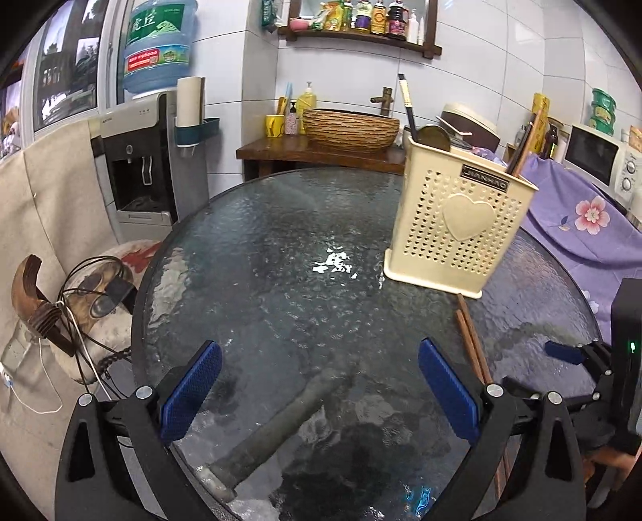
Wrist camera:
The direct distance between pixel (244, 416) and the raised heart at pixel (458, 224) works out to 25.2 cm.
The direct distance between pixel (138, 352) and pixel (226, 132) works out to 87.9 cm.
The direct distance between pixel (315, 295) and pixel (302, 236) works out to 11.4 cm.
The direct distance between pixel (413, 348) and pixel (318, 276) works out to 12.9 cm.
From where the picture was taken, the raised heart at pixel (458, 224) is about 21.3 cm away.
Pixel (138, 352) has a depth from the camera of 17.2 cm.
